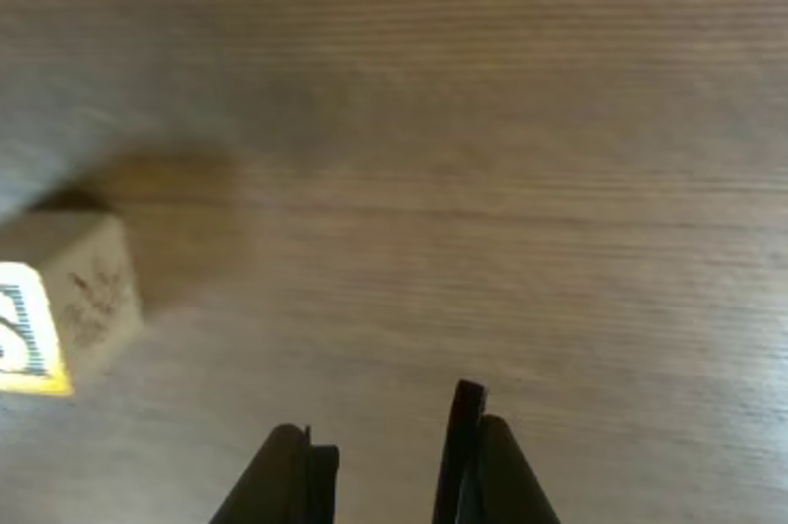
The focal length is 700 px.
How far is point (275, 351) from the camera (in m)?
0.168
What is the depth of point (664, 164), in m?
0.130
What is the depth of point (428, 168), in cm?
14.2
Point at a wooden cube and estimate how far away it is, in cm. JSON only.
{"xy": [33, 301], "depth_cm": 14.0}
